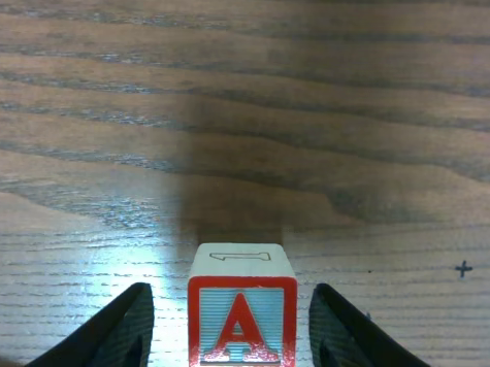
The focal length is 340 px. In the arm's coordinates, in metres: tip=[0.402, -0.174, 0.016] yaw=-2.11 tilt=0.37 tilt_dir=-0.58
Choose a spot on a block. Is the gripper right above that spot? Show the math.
Block: at (241, 318)
Going straight down, the gripper lands at: (224, 300)
Offset right in the image: about 0.005 m
Offset up in the image: about -0.002 m
Image right, in the arm's axes = (cos(yaw), sin(yaw)) = (cos(-2.11), sin(-2.11)) = (-0.513, -0.858)
Image up, in the arm's axes = (-sin(yaw), cos(yaw)) = (0.858, -0.513)
Move = offset right * image right + offset up * image up = 0.005 * (-0.513, -0.858) + (-0.002) * (0.858, -0.513) = (-0.004, -0.003) m
Goal = tip + move = (0.402, -0.174) + (-0.004, -0.003) = (0.398, -0.177) m
Length of the move = sqrt((-0.004)^2 + (-0.003)^2) = 0.005 m
Lined up (within 0.02 m)? 0.005 < 0.02, so yes
